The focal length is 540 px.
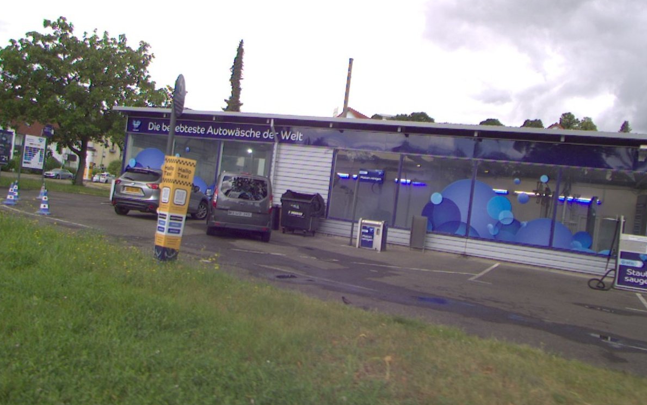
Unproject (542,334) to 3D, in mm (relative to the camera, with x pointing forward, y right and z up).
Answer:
(7025, 2866, -1657)

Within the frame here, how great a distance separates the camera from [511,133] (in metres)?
16.9

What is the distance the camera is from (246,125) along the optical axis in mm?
21025

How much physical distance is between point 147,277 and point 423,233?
1279 centimetres

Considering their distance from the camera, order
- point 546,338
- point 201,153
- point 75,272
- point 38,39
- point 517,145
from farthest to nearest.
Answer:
point 38,39 → point 201,153 → point 517,145 → point 546,338 → point 75,272

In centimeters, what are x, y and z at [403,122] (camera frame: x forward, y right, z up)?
(1767, 262, 251)

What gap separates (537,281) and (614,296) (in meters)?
1.75

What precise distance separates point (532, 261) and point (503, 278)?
12.0 ft

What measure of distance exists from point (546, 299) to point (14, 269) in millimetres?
9413

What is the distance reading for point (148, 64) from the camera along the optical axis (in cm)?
3395

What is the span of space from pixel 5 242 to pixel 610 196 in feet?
65.0

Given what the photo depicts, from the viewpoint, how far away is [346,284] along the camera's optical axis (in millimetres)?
9279

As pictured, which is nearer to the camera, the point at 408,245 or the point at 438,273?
the point at 438,273

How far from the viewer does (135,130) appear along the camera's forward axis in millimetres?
23366

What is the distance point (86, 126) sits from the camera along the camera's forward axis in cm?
2982

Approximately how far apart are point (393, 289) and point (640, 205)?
1414 cm

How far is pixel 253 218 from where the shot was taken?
14.7 metres

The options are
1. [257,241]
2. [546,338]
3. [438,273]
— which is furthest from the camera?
[257,241]

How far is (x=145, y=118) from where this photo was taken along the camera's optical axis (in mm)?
23123

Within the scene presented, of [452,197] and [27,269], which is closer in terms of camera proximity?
[27,269]

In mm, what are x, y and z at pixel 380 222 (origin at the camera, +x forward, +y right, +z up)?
(16719, 1773, -603)

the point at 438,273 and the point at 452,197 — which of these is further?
the point at 452,197

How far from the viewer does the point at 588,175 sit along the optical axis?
66.1 ft
